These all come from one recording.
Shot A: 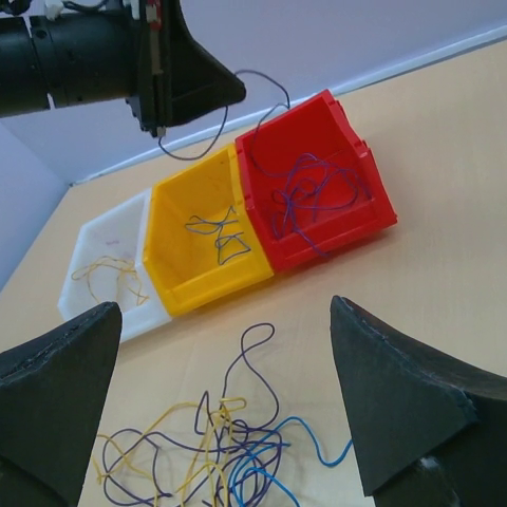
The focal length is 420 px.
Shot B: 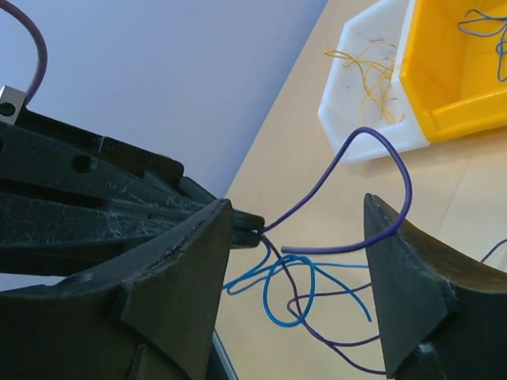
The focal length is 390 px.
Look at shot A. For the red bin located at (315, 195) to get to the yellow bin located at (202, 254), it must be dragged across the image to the left.
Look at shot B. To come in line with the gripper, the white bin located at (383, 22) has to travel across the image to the left.
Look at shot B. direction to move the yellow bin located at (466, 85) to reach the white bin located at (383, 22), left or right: left
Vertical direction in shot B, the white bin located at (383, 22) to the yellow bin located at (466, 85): down.
